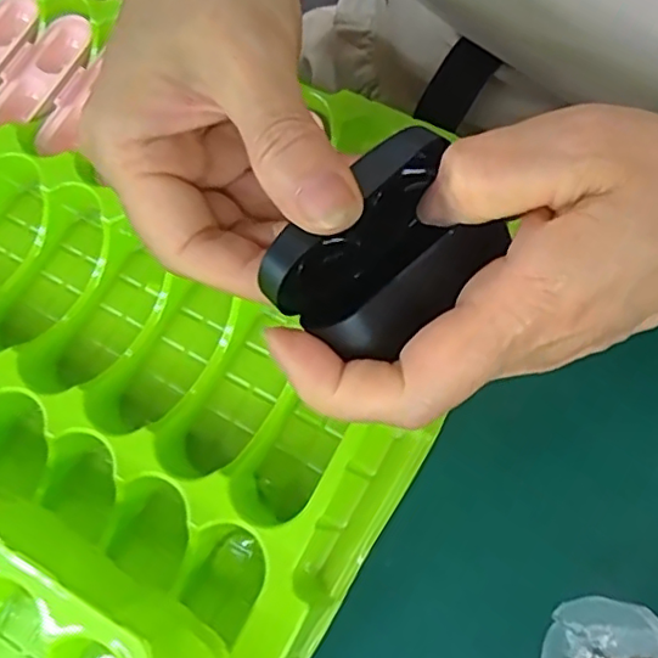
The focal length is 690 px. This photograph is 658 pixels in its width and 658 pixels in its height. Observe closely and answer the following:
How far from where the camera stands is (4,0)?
320 mm

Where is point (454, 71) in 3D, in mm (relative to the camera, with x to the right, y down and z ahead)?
(61, -125, 321)

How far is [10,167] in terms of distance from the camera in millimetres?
298

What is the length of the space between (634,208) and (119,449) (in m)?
0.181

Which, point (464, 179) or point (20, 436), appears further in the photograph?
point (20, 436)

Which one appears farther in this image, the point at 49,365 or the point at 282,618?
the point at 49,365

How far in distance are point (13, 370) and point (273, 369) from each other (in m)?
0.092

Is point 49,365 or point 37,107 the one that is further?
point 37,107

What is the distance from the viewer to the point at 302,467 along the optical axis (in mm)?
257

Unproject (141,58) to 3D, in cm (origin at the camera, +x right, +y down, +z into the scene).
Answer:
(-5.0, -7.3, 18.4)

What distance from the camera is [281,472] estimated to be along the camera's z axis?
0.843 ft

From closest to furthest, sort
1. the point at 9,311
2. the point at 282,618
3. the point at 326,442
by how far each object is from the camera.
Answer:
the point at 282,618, the point at 326,442, the point at 9,311

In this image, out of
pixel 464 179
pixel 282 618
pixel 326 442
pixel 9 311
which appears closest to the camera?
pixel 464 179

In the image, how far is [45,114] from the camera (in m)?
0.303

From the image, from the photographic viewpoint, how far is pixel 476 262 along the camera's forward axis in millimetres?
179

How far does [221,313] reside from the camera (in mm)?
278

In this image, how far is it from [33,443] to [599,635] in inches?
8.44

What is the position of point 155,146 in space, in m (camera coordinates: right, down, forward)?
(-0.047, -0.050, 0.189)

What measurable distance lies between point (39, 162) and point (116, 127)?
113mm

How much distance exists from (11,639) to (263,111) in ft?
0.595

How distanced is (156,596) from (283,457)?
59mm

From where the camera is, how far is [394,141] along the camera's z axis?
0.585 ft

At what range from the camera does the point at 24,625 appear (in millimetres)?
236
